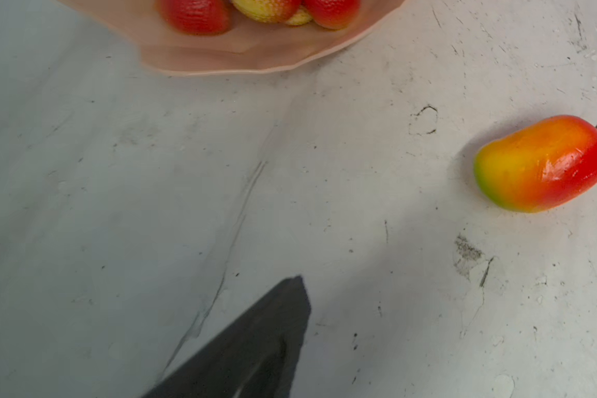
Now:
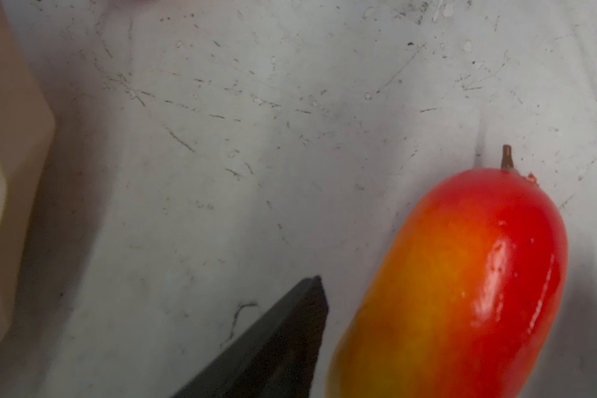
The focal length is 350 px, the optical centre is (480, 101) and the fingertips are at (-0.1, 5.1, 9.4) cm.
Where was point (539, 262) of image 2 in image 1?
[591, 168]
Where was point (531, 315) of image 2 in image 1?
[577, 181]
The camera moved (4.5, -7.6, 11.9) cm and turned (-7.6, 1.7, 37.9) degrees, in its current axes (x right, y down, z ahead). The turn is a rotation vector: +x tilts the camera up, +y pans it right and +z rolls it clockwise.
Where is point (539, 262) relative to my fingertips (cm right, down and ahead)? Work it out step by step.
Same point in image 1: (591, 168)
Lens distortion: small
With the camera's turn undone = (591, 168) rotated by (7.6, -1.7, -37.9) degrees = (583, 46)
Shift in y = 46 − 262 = -216 px
Pixels from centre = 46 − 101 = -55 px
Depth = (focal length × move down − pixels from centre × move ahead) / shift = (350 × (-7.6) − (-55) × 11.9) / (-216) = (-2660 − (-654.5)) / (-216) = -2005.5 / (-216) = 9.3 cm
Right of the camera ≈ 1.6 cm
Down from the camera ≈ 4.0 cm
From the fingertips = (right, down, depth) − fingertips = (1.6, 4.0, 9.3) − (-0.1, 5.1, 9.4) = (1.7, -1.1, -0.1) cm
If I closed now, would that point be between the fingertips? maybe
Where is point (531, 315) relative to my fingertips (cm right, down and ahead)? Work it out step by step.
Same point in image 1: (577, 181)
Lens distortion: small
With the camera's turn undone = (577, 181) rotated by (7.6, -1.7, -37.9) degrees = (579, 65)
Shift in y = 65 − 315 = -250 px
Pixels from centre = 65 − 101 = -36 px
Depth = (focal length × move down − pixels from centre × move ahead) / shift = (350 × (-7.6) − (-36) × 11.9) / (-250) = (-2660 − (-428.4)) / (-250) = -2231.6 / (-250) = 8.9 cm
Right of the camera ≈ 1.3 cm
Down from the camera ≈ 5.1 cm
From the fingertips = (right, down, depth) − fingertips = (1.3, 5.1, 8.9) − (-0.1, 5.1, 9.4) = (1.4, 0.0, -0.5) cm
If I closed now, would that point be between the fingertips? yes
